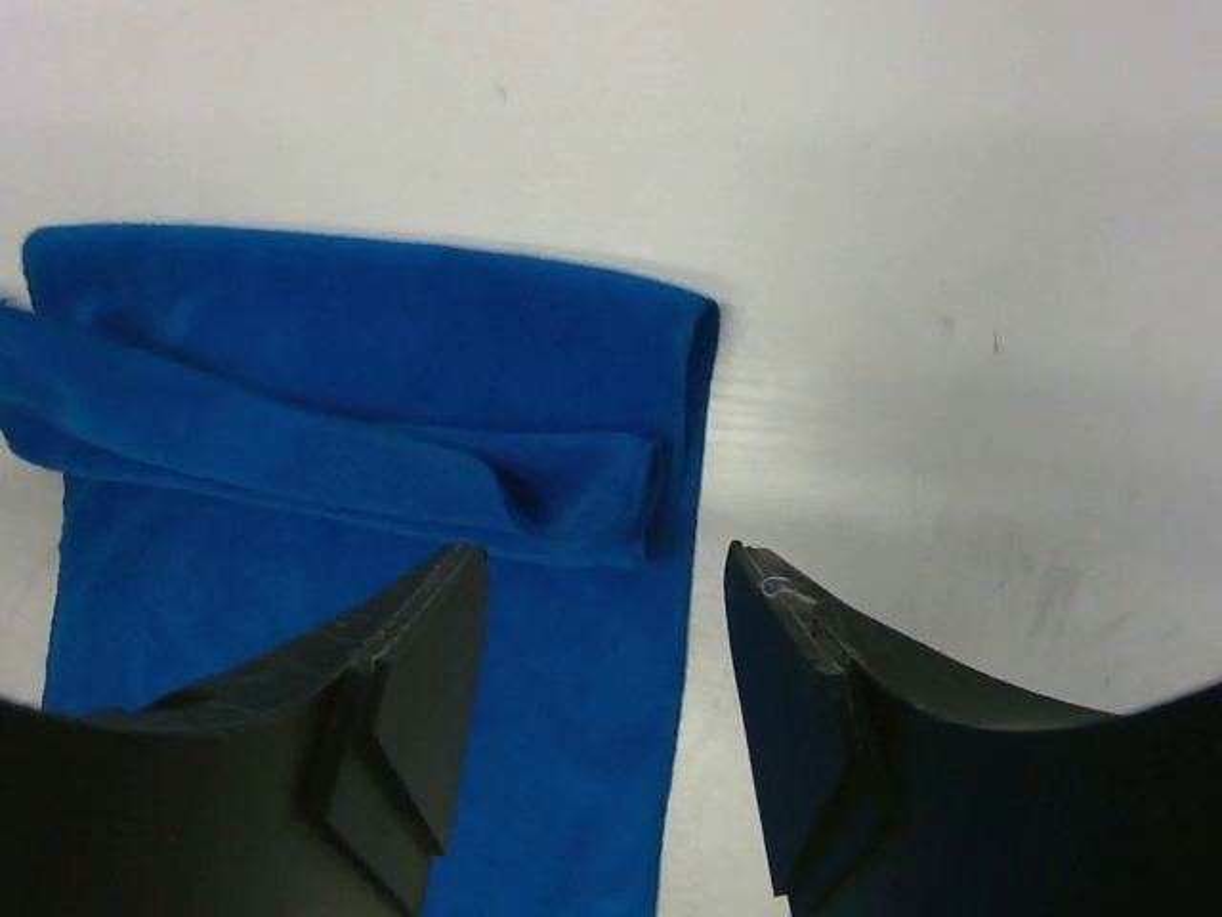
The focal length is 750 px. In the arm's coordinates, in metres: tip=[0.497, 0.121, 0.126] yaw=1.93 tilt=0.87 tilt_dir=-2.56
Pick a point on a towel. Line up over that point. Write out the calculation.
Towel: pixel (273, 415)
Spot straight below the gripper: (680, 501)
Gap right in the picture ~ -0.164 m
Gap up in the picture ~ 0.030 m
Picture right, in the arm's axes = (cos(yaw), sin(yaw)) = (cos(1.93), sin(1.93)) = (-0.352, 0.936)
Picture up, in the arm's axes = (-sin(yaw), cos(yaw)) = (-0.936, -0.352)
Move = gap right * picture right + gap up * picture up = -0.164 * (-0.352, 0.936) + 0.030 * (-0.936, -0.352) = (0.030, -0.164) m
New position = tip + move = (0.497, 0.121) + (0.030, -0.164) = (0.527, -0.043) m
Distance to move = sqrt(0.030**2 + (-0.164)**2) = 0.167 m
Lined up before the move (within 0.02 m)? 0.167 >= 0.02, so no
